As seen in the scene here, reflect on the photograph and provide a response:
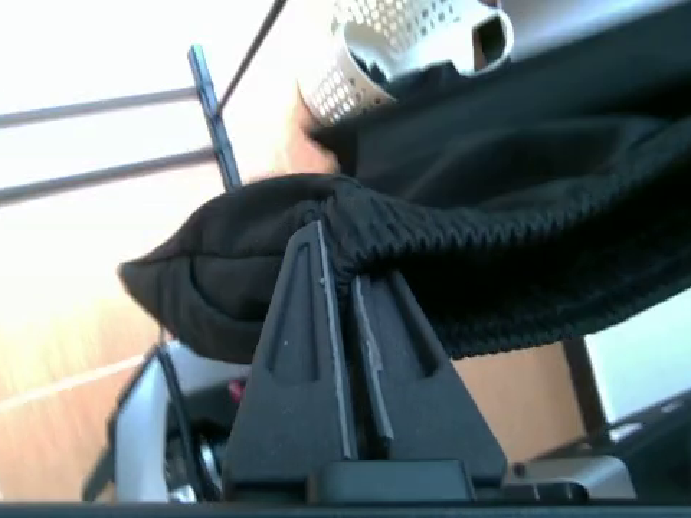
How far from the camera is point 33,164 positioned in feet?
3.22

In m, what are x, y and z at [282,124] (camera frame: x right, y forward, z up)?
(-0.178, 1.302, 0.377)

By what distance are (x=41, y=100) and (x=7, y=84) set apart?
73 millimetres

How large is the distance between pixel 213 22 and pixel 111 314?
811 mm

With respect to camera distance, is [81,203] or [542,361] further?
[542,361]

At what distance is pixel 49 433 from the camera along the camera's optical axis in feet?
3.07

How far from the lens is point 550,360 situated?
1643 millimetres

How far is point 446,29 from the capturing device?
4.102 ft

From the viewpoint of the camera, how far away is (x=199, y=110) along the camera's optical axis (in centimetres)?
117.8

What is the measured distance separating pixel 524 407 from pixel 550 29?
119.3 cm

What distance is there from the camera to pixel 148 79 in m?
1.13

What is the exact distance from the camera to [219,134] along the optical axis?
117.4 centimetres

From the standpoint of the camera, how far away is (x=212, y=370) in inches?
34.03

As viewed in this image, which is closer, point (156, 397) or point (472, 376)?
point (156, 397)

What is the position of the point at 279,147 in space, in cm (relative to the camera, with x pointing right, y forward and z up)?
(-18.5, 129.0, 31.0)

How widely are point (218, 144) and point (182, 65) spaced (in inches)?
8.98

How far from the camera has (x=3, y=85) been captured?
968 mm

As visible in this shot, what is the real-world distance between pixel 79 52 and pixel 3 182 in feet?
1.18

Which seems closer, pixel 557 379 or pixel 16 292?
pixel 16 292

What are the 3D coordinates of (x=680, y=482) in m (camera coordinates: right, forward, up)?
(0.312, 0.466, -0.210)

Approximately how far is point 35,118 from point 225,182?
453mm
